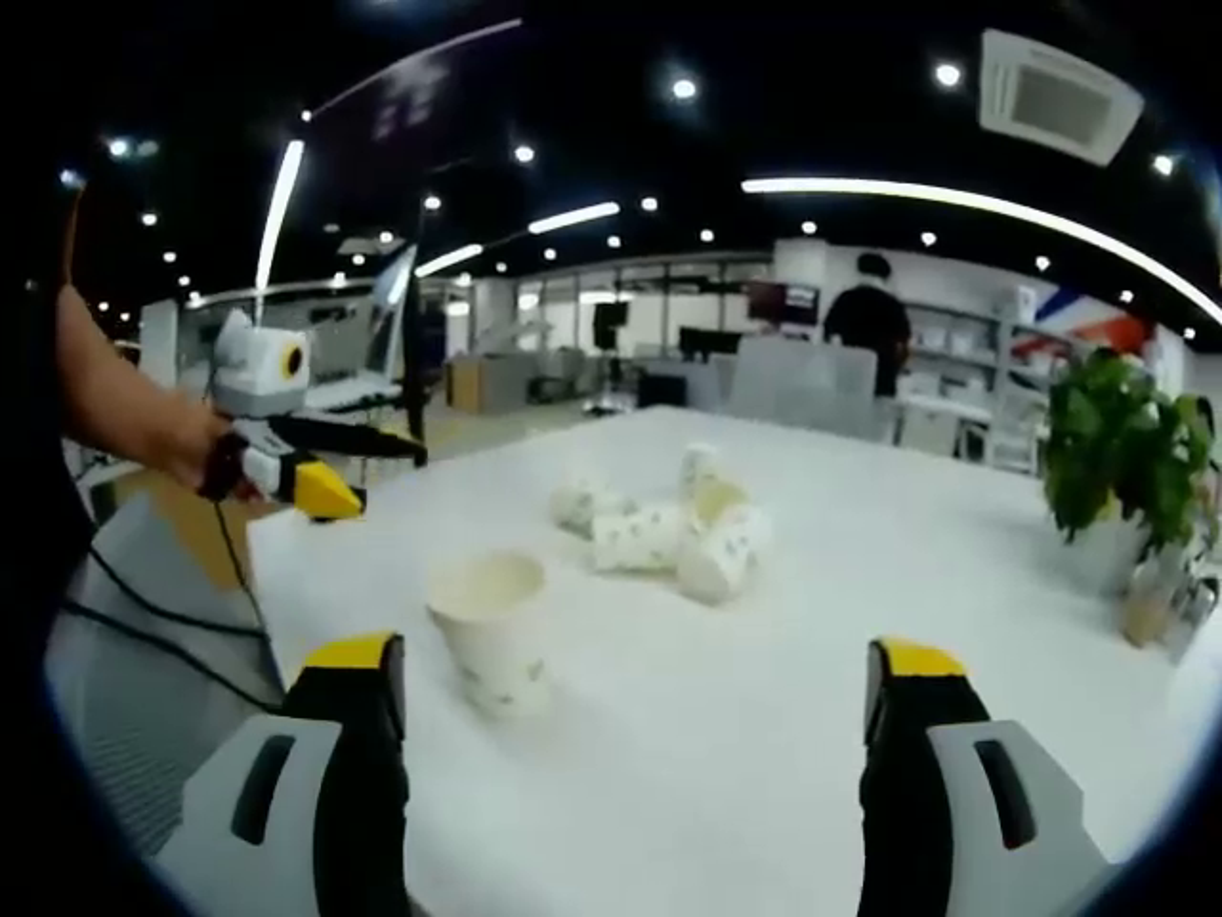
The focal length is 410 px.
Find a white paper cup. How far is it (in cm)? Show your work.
Location: (642, 539)
Edge pixels: (594, 536), (688, 536)
Span in pixels = 688 - 594 = 94 px
True span ≈ 8.6 cm
Distance = focal length * true span / span in pixels = 410 * 8.6 / 94 = 37.5 cm
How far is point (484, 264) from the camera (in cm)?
513.4
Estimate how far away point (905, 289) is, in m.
3.736
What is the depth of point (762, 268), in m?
5.027
